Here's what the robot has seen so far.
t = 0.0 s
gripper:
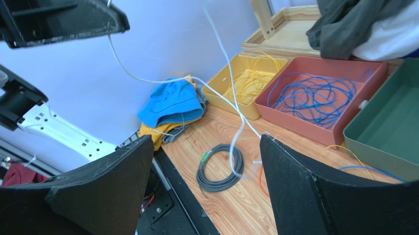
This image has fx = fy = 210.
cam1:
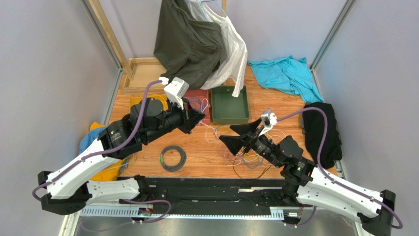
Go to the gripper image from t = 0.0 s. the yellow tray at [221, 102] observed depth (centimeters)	61.3
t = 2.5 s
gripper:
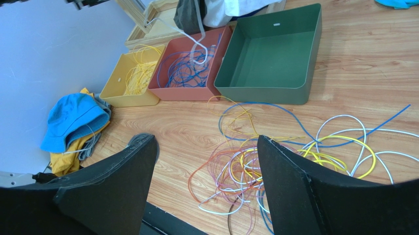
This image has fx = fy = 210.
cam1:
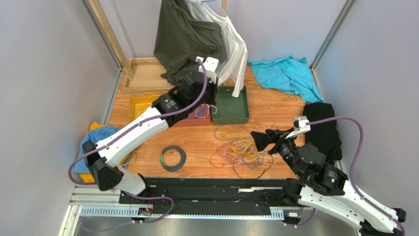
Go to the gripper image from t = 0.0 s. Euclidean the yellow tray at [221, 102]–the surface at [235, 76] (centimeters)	14.8
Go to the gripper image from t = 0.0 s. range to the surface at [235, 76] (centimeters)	71.5
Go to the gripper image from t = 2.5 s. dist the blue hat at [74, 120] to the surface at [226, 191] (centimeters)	51.3
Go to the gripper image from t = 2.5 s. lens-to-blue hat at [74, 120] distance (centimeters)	62.8
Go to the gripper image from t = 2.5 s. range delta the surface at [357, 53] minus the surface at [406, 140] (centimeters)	9.5
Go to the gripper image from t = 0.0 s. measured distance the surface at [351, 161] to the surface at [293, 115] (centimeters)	16.2
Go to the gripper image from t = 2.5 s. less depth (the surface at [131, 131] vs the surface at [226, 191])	surface at [226, 191]
